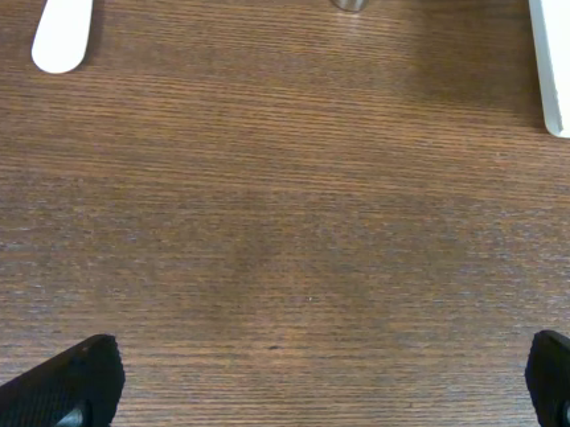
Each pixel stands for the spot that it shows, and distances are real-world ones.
Between the point at column 200, row 347 and the point at column 122, row 320, the distance is 32 mm.
The point at column 122, row 320 appears at a camera distance of 172 mm.
The depth of the point at column 523, row 381 is 162 mm.
